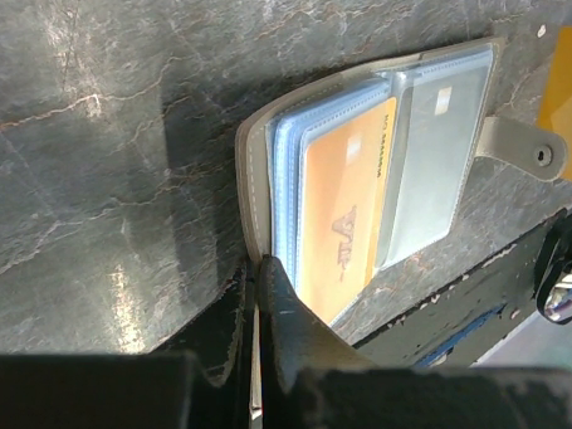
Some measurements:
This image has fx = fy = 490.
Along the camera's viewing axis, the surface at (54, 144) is five inches out.
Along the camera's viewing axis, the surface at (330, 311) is seven inches out.
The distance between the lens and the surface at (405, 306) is eleven inches.
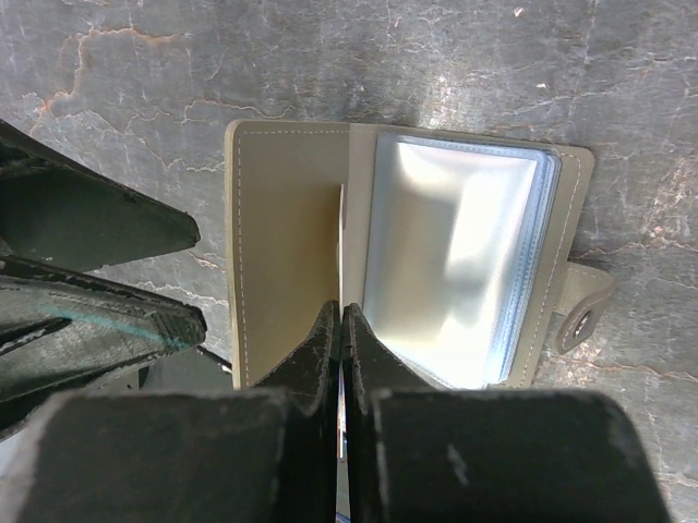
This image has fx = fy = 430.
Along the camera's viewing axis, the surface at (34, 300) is four inches out.
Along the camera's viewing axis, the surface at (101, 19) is nine inches out.
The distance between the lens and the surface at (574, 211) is six inches.
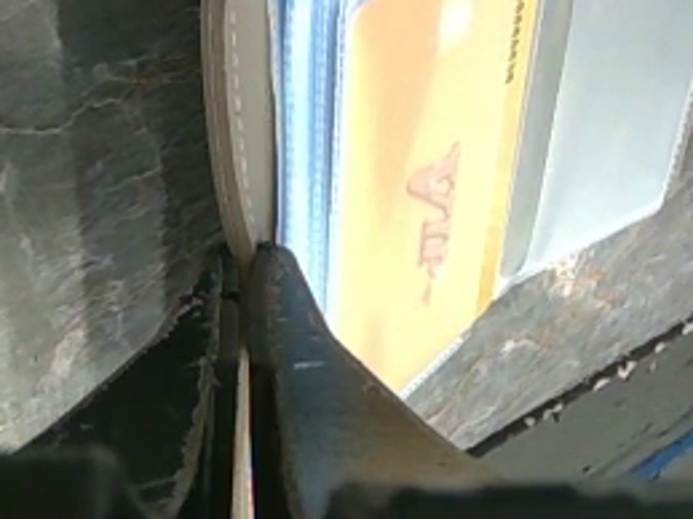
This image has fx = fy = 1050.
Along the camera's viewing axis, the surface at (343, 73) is six inches out.
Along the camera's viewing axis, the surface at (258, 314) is five inches out.
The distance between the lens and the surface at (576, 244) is ten inches.
